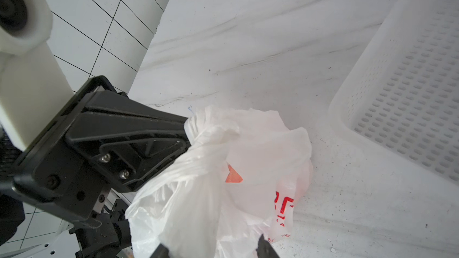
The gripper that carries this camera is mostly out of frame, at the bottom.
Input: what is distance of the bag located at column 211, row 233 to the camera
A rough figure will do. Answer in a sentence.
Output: From the look of it, the bag is 4 inches from the camera.
